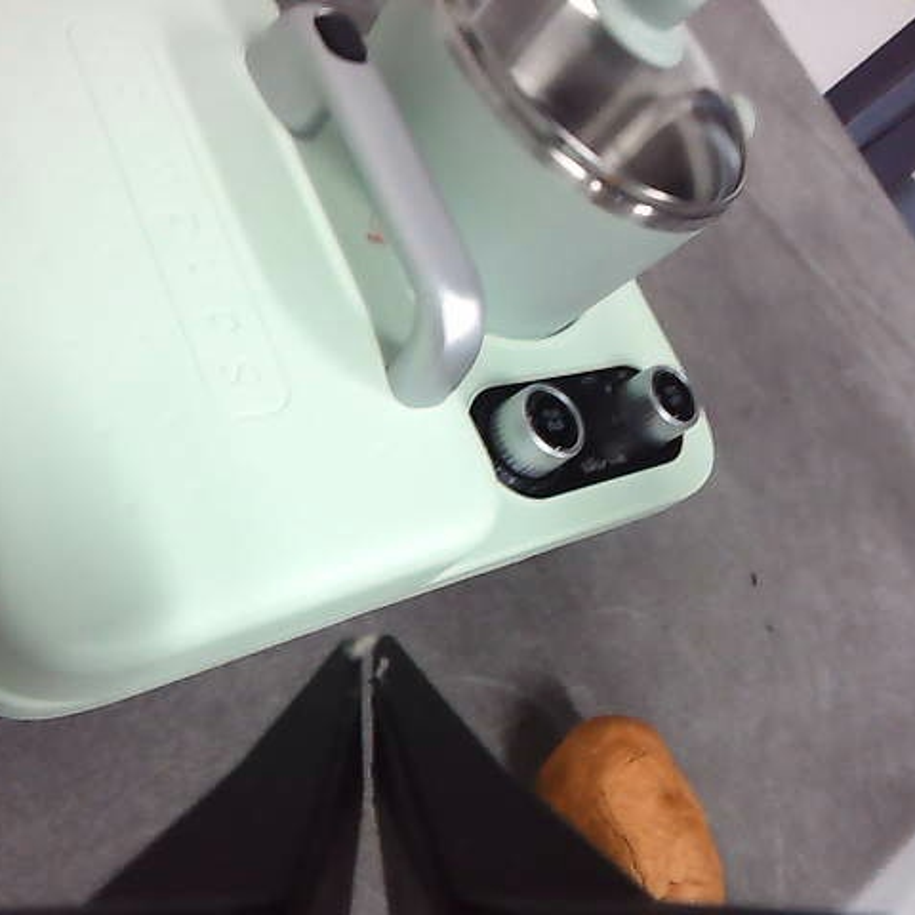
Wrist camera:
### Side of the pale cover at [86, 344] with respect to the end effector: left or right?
Left

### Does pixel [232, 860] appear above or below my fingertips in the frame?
Below

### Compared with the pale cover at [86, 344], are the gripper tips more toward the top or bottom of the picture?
Bottom

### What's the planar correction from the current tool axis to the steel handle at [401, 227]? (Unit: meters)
Right: 0.009 m and up: 0.045 m

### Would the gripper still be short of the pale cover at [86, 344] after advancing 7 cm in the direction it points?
Yes

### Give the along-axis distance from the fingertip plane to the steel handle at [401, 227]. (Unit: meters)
0.166 m

